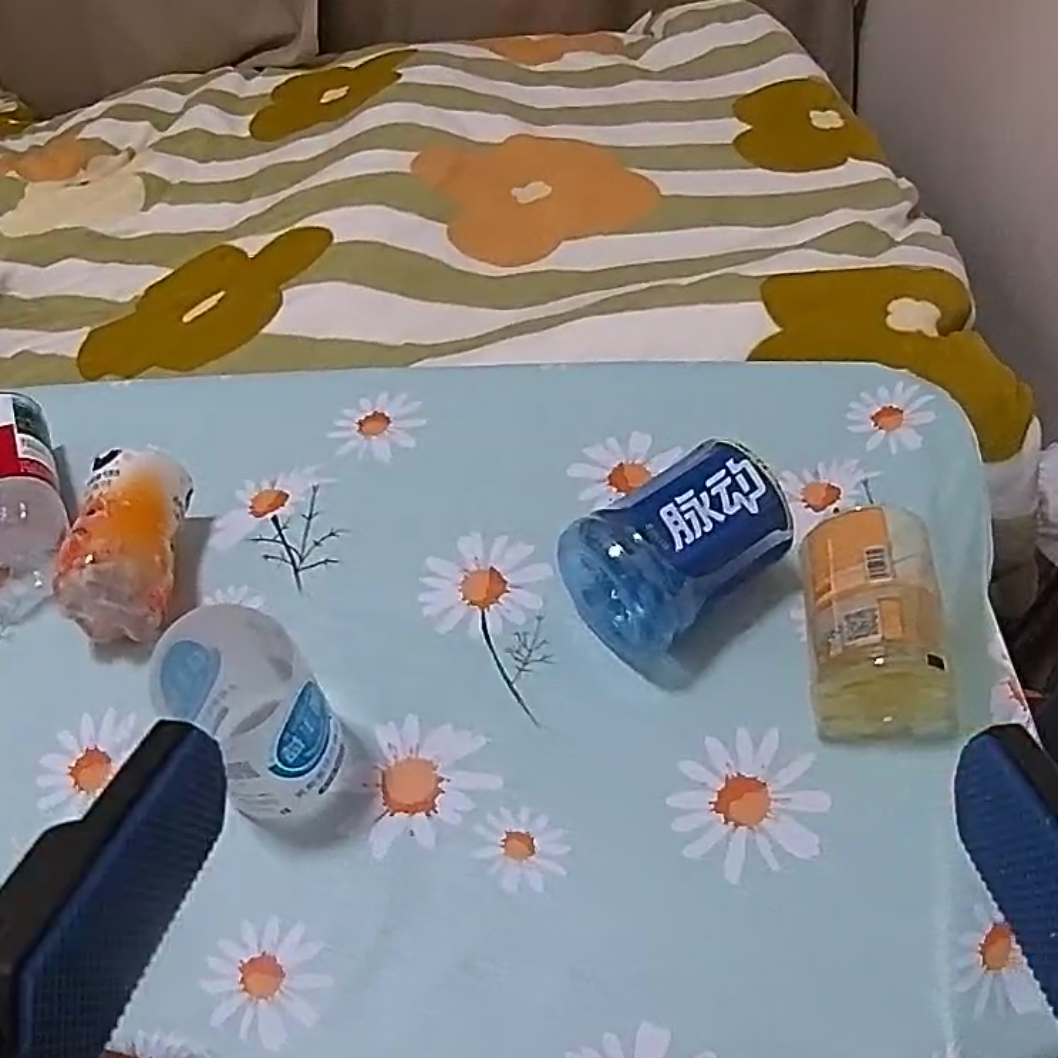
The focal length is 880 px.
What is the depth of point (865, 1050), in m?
0.254
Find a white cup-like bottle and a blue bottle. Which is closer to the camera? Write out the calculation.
White cup-like bottle: pixel (228, 669), depth ≈ 30.9 cm
Blue bottle: pixel (639, 566), depth ≈ 34.2 cm
Compare the depths: 30.9 < 34.2
Closer: white cup-like bottle
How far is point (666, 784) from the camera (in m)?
0.337
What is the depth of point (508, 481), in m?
0.450
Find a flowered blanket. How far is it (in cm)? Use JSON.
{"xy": [670, 186], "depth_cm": 98.5}
